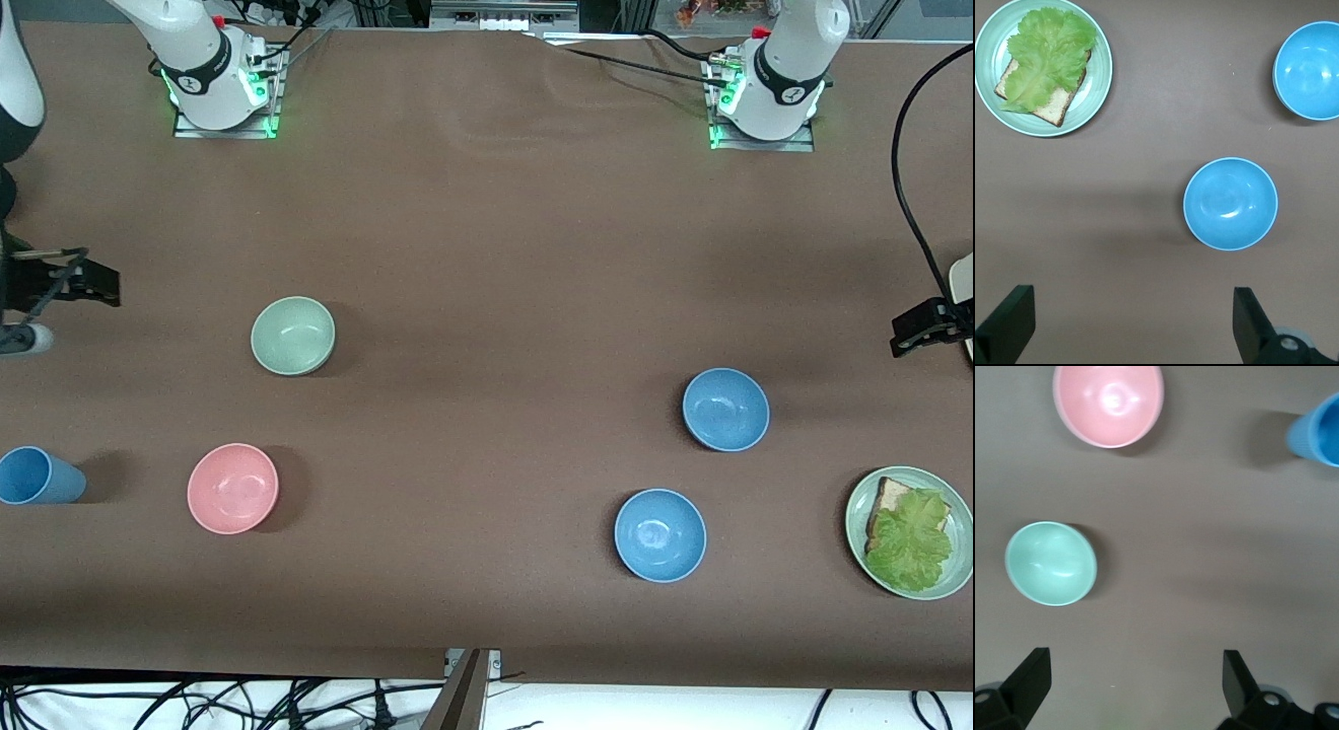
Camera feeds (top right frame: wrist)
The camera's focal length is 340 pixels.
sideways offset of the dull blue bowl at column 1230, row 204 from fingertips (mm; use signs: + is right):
123
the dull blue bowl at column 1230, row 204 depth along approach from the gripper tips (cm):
35.3
